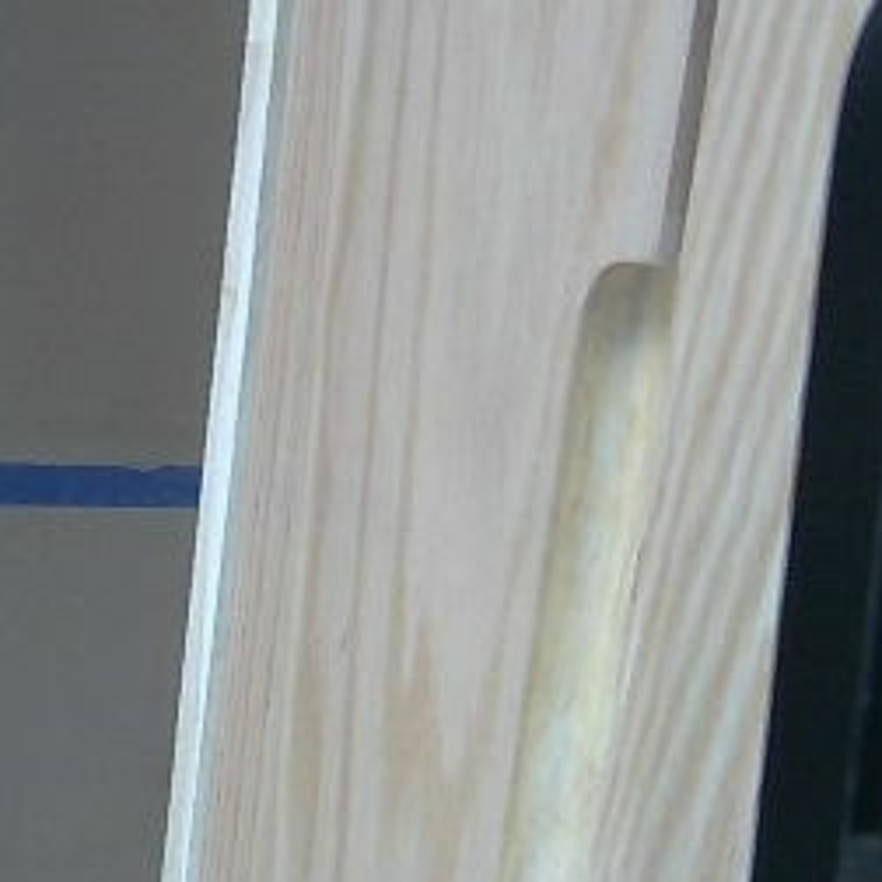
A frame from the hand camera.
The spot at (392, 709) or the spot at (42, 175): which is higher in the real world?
The spot at (392, 709).
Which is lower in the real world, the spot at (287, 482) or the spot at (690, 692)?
The spot at (287, 482).
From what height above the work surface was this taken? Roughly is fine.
36 centimeters.
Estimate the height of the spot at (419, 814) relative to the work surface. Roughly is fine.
11 centimeters.
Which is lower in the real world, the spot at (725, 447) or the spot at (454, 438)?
The spot at (454, 438).
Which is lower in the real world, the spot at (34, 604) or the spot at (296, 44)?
The spot at (34, 604).
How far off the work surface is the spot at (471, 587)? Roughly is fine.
12 centimeters.
